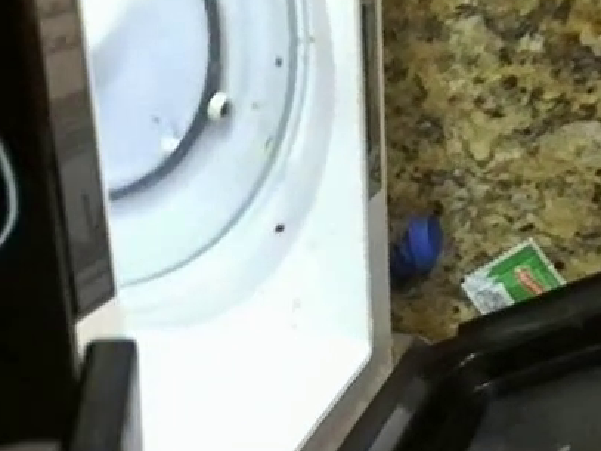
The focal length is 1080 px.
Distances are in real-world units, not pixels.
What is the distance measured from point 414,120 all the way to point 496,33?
0.056 metres

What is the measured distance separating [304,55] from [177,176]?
0.086 m

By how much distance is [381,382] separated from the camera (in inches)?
19.35

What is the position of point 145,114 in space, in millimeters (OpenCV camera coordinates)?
(-72, -51, 500)

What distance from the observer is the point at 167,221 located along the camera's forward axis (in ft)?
1.662

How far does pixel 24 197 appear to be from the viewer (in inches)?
9.94

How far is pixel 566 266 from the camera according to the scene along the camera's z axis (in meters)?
0.514

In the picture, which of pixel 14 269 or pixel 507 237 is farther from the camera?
pixel 507 237

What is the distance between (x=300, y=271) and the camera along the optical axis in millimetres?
501

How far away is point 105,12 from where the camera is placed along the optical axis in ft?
1.622

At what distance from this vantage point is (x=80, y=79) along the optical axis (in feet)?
0.868

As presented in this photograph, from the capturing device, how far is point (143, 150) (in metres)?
0.505

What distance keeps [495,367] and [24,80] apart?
286 millimetres

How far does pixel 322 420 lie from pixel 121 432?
328mm

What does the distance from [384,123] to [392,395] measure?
122 mm

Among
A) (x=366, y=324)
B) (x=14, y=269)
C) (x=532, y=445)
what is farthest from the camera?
(x=366, y=324)

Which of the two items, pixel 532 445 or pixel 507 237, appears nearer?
pixel 532 445

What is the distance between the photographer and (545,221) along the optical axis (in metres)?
0.511

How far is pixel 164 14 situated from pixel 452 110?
14.0 cm

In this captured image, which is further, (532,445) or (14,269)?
(532,445)

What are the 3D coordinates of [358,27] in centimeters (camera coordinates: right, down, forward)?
(2.3, -8.2, 45.8)

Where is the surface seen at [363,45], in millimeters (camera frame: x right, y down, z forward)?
(26, -76, 463)

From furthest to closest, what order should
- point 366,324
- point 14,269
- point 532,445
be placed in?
point 366,324
point 532,445
point 14,269
